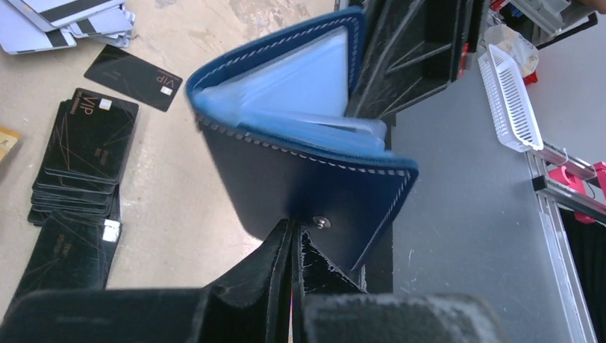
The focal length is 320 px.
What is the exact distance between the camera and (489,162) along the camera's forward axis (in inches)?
24.84

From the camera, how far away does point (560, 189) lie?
0.69 metres

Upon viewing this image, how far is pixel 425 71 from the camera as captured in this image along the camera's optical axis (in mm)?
188

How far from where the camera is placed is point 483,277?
0.49m

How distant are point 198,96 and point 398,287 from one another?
38.2cm

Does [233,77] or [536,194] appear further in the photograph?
[536,194]

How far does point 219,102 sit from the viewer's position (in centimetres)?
10.5

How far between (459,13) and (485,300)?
457mm

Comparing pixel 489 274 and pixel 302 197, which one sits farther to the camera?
pixel 489 274

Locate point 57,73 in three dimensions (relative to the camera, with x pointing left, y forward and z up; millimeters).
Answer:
(244, 322, 98)

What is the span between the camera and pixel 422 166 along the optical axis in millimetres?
524

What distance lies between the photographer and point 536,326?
19.85 inches

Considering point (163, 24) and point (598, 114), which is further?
point (598, 114)

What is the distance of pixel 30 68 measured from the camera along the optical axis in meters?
0.31

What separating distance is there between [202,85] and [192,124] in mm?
282

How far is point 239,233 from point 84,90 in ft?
0.67

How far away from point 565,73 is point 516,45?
2217mm

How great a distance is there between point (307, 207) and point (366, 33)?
93mm

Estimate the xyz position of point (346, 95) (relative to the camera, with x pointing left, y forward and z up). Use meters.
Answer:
(-0.020, 0.149, 0.035)

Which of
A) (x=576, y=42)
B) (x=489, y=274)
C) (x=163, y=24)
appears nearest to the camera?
(x=163, y=24)

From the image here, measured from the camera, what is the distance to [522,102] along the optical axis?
0.73 m

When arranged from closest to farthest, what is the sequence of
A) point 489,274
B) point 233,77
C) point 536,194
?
point 233,77, point 489,274, point 536,194

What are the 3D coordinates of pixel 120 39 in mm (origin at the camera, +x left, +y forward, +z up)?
(205, 363, 148)
